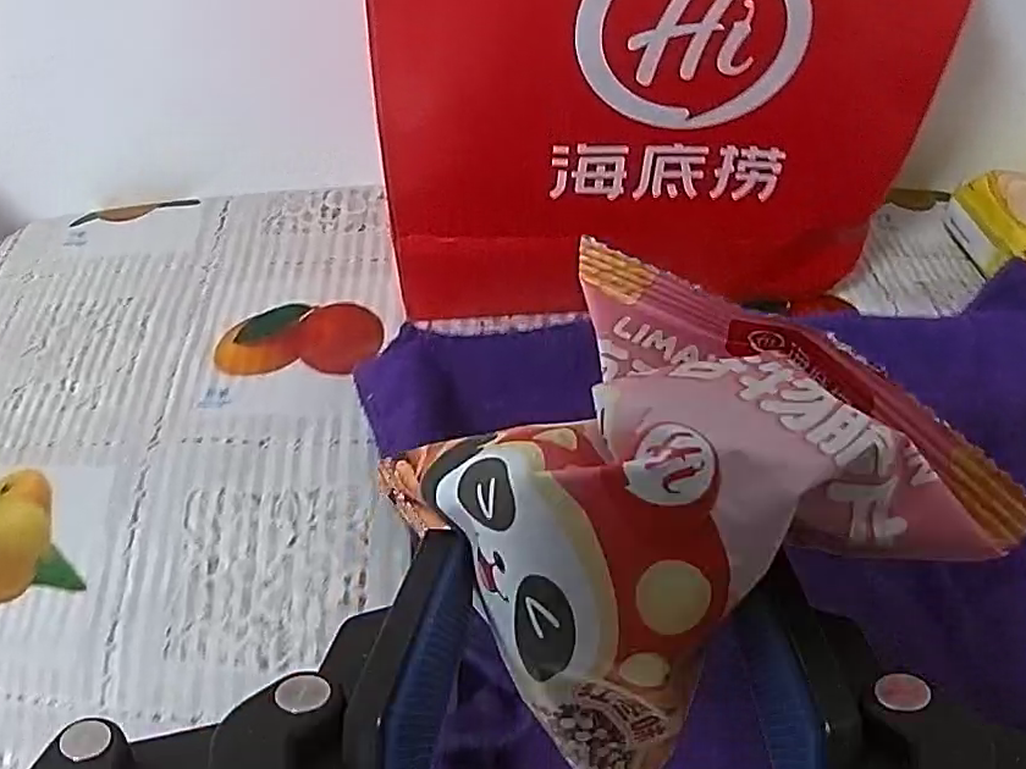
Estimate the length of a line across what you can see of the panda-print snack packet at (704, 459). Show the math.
Physical size: about 6.4 cm
Edge pixels: (485, 614), (852, 356)
Size in the image = sqrt((852 - 485)^2 + (614 - 356)^2) = 449 px
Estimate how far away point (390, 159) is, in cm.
27.6
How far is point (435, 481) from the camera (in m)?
0.106
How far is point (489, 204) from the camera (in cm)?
29.9
